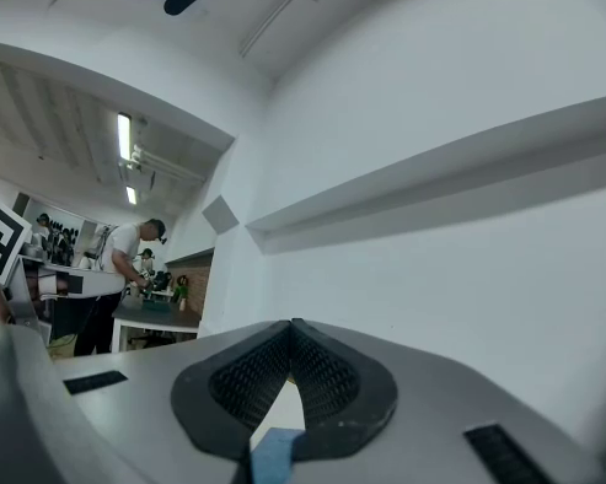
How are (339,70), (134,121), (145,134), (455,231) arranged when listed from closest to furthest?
(455,231)
(339,70)
(134,121)
(145,134)

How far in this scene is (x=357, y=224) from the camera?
2.288ft

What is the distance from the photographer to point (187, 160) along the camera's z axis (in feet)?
9.386

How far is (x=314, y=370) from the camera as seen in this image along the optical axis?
84mm

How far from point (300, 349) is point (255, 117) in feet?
5.550

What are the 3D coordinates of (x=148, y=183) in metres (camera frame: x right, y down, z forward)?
(-3.242, -1.187, 3.044)

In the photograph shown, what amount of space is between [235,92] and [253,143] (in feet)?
1.873

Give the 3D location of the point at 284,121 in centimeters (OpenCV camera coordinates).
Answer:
(-11.2, -79.0, 106.6)

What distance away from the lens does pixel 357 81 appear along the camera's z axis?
2.147 feet

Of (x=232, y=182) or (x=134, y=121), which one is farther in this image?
(x=134, y=121)

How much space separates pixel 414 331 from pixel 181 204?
557.0 cm

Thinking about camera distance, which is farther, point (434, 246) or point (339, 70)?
point (339, 70)

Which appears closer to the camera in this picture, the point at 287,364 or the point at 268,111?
the point at 287,364

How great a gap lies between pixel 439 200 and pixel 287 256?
2.307ft

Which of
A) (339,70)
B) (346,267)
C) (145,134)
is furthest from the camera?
(145,134)

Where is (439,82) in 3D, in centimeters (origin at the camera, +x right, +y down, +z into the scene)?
(42.9, -47.2, 38.4)

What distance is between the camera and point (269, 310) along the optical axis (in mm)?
936

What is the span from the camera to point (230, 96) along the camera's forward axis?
3.832 feet

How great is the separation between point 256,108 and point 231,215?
103.9 cm

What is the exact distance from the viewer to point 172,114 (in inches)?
36.61

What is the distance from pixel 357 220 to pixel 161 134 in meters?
3.434

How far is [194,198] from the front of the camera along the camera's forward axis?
324.4 cm

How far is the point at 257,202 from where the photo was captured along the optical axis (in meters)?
1.006
